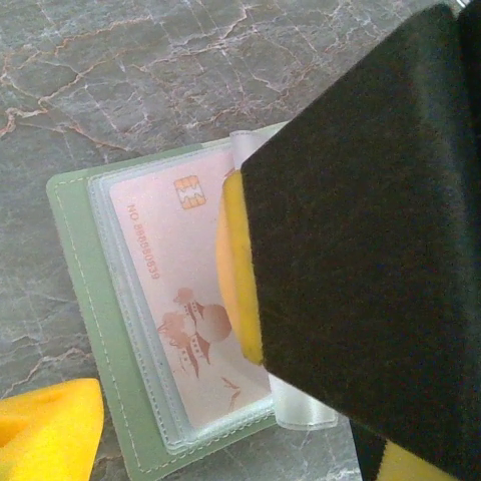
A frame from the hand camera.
1. Which way to the pale green card holder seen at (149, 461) from the tool tip, left or right? Tell me briefly.
From what I can see, left.
2. wrist cam says up or down from the tool axis for the pale green card holder? Answer in a sentence.
Move the hand down.
